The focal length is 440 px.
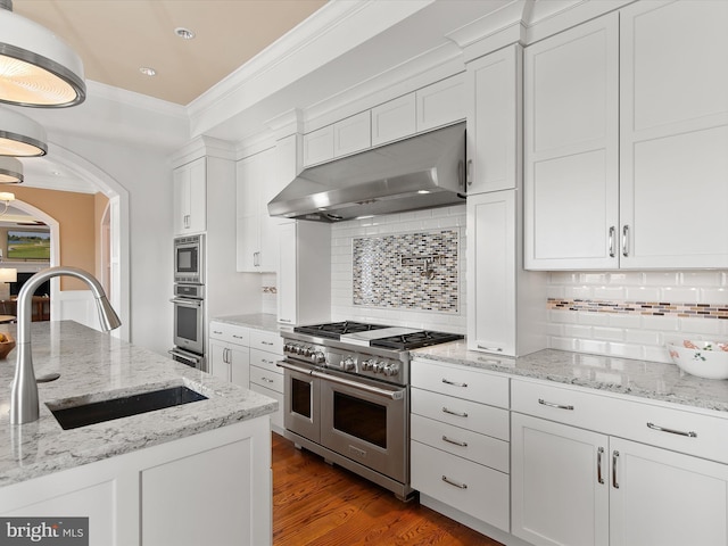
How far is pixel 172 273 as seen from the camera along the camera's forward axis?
5.04 metres

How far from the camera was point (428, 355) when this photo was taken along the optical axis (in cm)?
245

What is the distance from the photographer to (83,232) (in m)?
7.48

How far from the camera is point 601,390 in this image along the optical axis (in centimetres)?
183

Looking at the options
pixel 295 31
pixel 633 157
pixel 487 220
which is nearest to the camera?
pixel 633 157

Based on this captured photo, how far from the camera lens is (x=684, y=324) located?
2109mm

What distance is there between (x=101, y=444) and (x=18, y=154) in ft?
6.38

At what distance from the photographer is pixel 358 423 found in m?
2.79

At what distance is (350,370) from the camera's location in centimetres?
283

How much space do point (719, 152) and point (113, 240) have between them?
17.5 feet

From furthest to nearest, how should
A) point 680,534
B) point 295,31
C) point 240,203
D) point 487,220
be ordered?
point 240,203, point 295,31, point 487,220, point 680,534

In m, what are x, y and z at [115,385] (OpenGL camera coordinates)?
(-0.96, -0.43, -1.68)

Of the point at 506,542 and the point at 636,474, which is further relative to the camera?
the point at 506,542

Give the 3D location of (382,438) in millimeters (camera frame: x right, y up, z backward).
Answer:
(115, -1012, -2664)

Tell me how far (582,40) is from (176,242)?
14.1 feet

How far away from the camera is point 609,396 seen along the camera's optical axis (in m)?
1.81

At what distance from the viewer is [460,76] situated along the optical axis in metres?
2.67

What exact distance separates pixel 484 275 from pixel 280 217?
202 cm

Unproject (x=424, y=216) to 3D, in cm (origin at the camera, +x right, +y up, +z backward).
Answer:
(45, 42, -321)

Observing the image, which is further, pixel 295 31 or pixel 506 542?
pixel 295 31

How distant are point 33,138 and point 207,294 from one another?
2409 mm

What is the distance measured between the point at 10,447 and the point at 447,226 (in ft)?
8.45

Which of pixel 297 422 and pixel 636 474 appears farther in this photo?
pixel 297 422
